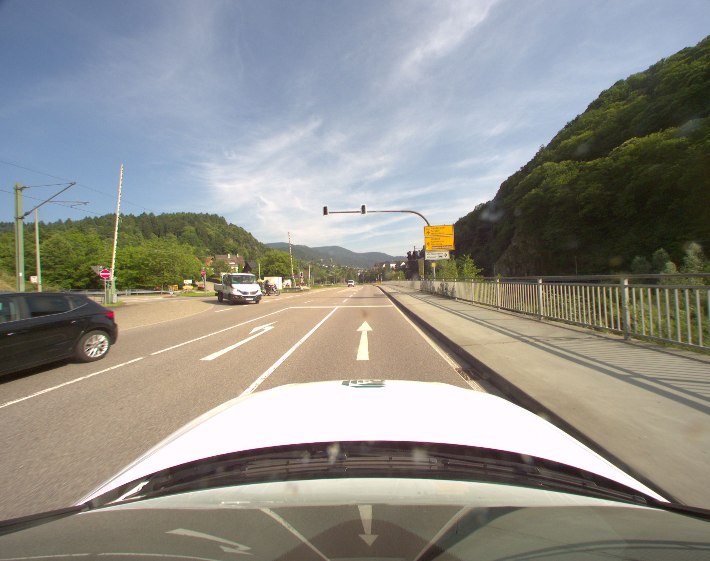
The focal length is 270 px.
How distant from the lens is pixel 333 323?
31.6 ft

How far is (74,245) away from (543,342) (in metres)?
92.3

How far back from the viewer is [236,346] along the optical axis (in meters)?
6.39

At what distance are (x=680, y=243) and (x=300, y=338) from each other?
7950cm

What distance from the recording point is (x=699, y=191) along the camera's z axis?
57.1 metres

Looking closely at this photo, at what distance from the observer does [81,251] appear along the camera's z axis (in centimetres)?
6273

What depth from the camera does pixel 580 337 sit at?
5.40 metres

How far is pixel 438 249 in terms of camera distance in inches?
794

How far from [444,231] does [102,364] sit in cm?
1954

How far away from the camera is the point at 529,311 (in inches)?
315

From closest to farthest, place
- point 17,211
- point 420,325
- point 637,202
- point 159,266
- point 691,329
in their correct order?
point 691,329, point 420,325, point 17,211, point 159,266, point 637,202

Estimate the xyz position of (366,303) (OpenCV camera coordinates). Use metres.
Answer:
(0.39, 1.59, 17.05)

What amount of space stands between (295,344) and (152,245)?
211ft

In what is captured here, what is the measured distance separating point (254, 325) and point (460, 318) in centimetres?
714

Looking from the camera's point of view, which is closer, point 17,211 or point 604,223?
point 17,211

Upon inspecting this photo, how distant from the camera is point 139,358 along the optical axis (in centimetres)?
547

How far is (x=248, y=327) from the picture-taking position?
9.13 metres

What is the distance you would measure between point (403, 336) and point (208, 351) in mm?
4744

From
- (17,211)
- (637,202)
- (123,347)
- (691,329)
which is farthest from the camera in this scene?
(637,202)

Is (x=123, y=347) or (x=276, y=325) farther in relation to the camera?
(x=276, y=325)

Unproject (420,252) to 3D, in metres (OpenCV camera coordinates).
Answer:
(4.71, -2.00, 20.58)

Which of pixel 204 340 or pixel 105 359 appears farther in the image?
pixel 204 340

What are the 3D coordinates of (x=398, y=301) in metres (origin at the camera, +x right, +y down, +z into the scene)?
(2.34, 1.35, 16.30)
